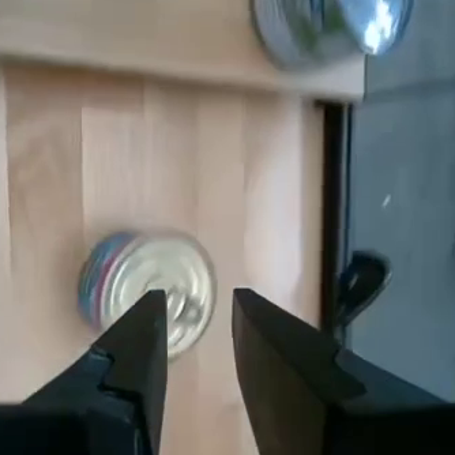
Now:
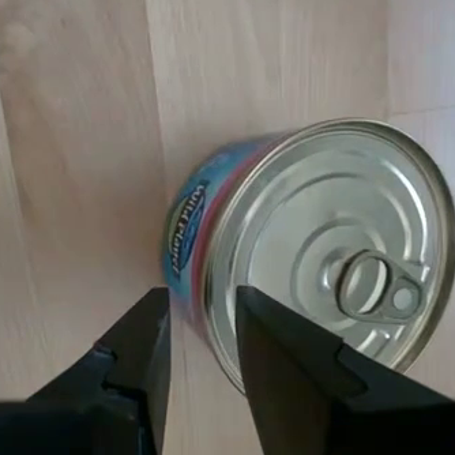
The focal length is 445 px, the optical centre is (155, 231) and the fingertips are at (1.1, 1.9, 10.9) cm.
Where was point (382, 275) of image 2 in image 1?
[182, 303]
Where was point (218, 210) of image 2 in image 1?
[106, 271]
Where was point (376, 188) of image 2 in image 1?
[176, 260]
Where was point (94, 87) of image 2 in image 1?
[54, 201]
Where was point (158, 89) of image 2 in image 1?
[84, 202]
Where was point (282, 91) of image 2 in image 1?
[143, 207]
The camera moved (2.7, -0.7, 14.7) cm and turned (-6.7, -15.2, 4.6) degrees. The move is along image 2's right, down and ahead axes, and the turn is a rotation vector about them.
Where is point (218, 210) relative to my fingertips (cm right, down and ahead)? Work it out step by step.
Match in image 1: (106, 271)
Lens distortion: small, but the point shifts too little to triangulate reliably
Depth by eye ≈ 11.5 cm
Right of the camera = (x - centre x) × depth / focal length = (218 - 155) × 11.5 / 445 = 1.6 cm
Down from the camera = (y - centre y) × depth / focal length = (210 - 231) × 11.5 / 445 = -0.5 cm
From the fingertips = (right, down, depth) - fingertips = (1.6, -0.5, 11.5) - (1.1, 1.9, 10.9) = (0.5, -2.4, 0.6) cm
Between the fingers? no
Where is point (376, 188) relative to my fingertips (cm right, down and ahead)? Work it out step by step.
Match in image 1: (176, 260)
Lens distortion: small
With the camera's turn undone = (176, 260) rotated by (6.7, 15.2, -4.6) degrees = (299, 201)
Shift in x = 299 - 376 = -77 px
Pixels from centre = 299 - 155 = 144 px
Depth = (focal length × move right - pixels from centre × move ahead) / shift = (445 × 2.7 - 144 × 14.7) / (-77) = (1201.5 - 2116.8) / (-77) = -915.3 / (-77) = 11.9 cm
Right of the camera = (x - centre x) × depth / focal length = (376 - 155) × 11.9 / 445 = 5.9 cm
Down from the camera = (y - centre y) × depth / focal length = (188 - 231) × 11.9 / 445 = -1.1 cm
From the fingertips = (right, down, depth) - fingertips = (5.9, -1.1, 11.9) - (1.1, 1.9, 10.9) = (4.8, -3.0, 1.0) cm
Between the fingers? no
